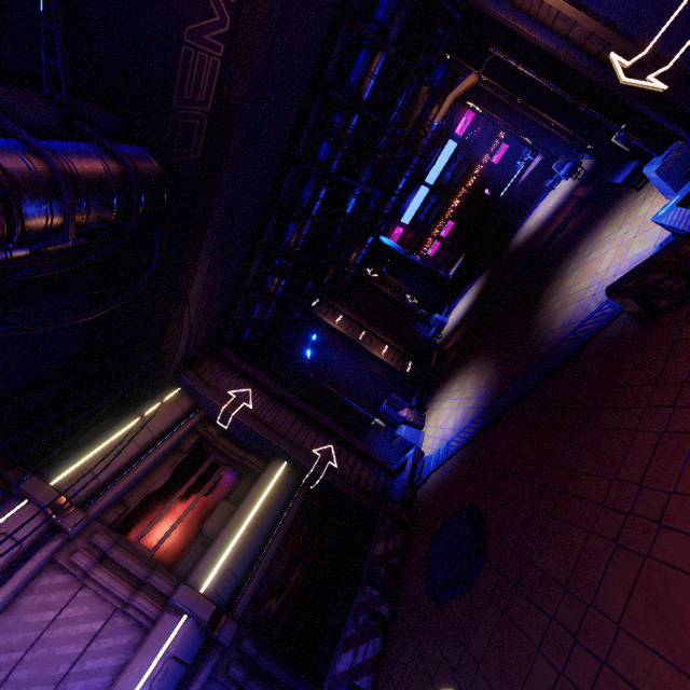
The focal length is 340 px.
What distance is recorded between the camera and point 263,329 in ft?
49.4

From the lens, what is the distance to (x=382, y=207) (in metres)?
20.2

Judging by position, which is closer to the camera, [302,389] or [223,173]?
[223,173]

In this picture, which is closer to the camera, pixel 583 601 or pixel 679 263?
pixel 583 601

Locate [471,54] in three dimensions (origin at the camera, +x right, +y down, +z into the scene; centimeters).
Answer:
(460, -1055, 1252)

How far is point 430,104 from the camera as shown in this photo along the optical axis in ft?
56.5

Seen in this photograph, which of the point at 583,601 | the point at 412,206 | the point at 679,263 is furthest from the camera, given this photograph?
the point at 412,206

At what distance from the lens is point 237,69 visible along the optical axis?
6.91 meters

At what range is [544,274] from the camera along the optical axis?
43.8 ft

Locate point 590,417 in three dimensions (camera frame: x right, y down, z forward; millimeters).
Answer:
(4679, 1388, 6582)

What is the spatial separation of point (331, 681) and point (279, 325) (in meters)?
11.7

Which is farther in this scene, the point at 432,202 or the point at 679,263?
the point at 432,202

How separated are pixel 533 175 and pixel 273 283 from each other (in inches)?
1157

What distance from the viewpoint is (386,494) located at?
1312 centimetres

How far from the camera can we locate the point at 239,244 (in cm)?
1088

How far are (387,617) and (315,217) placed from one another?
11825 mm

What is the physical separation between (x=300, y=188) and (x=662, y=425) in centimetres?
1144

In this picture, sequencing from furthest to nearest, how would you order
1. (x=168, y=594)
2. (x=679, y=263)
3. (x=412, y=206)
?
(x=412, y=206), (x=168, y=594), (x=679, y=263)

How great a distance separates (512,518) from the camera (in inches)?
268

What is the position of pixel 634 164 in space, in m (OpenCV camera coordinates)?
(8.44, -5.26, 10.05)

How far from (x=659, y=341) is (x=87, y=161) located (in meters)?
11.4

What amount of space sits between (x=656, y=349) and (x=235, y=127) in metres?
9.32

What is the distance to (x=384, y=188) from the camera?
1950 centimetres
